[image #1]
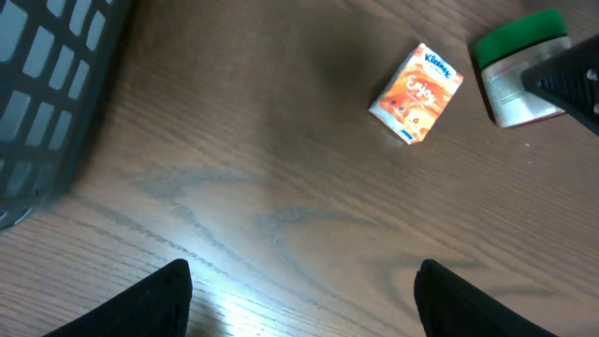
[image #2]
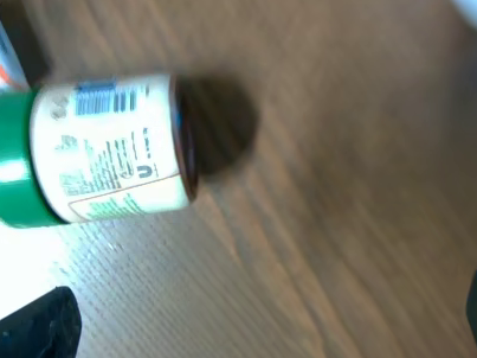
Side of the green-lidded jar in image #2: left.
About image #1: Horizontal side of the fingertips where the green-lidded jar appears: right
